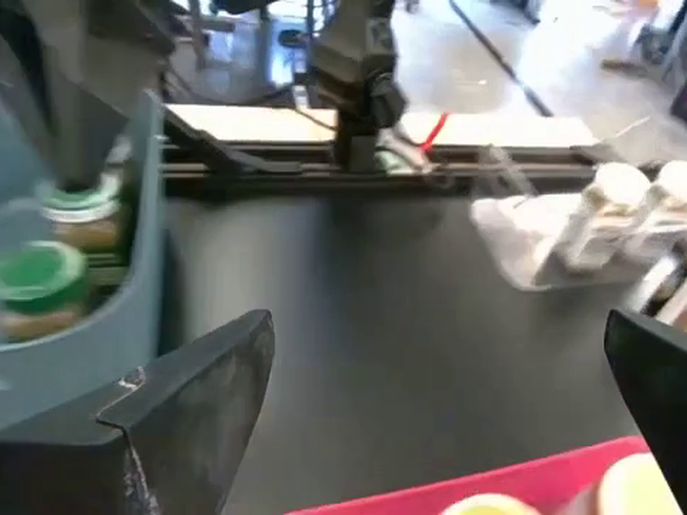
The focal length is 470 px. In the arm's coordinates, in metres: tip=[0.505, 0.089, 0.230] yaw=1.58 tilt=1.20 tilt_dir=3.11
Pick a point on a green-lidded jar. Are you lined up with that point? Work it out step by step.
Green-lidded jar: at (35, 275)
Going straight down, the gripper lands: below the image
Error right in the image ≈ -0.205 m
Error up in the image ≈ 0.111 m
Image right, in the arm's axes = (cos(yaw), sin(yaw)) = (cos(1.58), sin(1.58)) = (-0.009, 1.000)
Image up, in the arm's axes = (-sin(yaw), cos(yaw)) = (-1.000, -0.009)
Move = error right × image right + error up × image up = -0.205 × (-0.009, 1.000) + 0.111 × (-1.000, -0.009) = (-0.109, -0.206) m
New position = tip + move = (0.505, 0.089) + (-0.109, -0.206) = (0.396, -0.117) m
Distance to move = √((-0.109)² + (-0.206)²) = 0.233 m
Lined up (within 0.02 m)? 0.233 ≥ 0.02, so no
